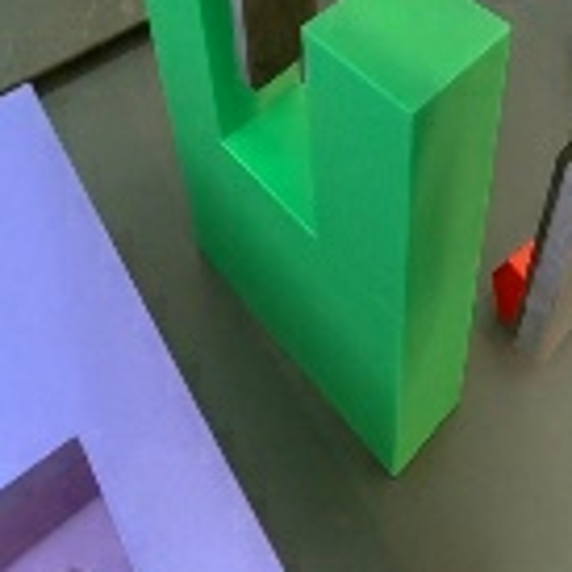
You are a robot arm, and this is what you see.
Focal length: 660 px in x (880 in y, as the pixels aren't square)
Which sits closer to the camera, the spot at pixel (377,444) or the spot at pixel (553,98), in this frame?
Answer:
the spot at pixel (377,444)
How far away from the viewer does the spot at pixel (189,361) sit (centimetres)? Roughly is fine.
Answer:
22 centimeters.
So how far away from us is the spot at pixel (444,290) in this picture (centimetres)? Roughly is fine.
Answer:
The spot at pixel (444,290) sits about 16 centimeters away.
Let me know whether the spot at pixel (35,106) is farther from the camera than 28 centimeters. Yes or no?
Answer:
no
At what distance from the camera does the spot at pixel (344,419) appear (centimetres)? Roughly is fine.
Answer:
The spot at pixel (344,419) sits about 20 centimeters away.
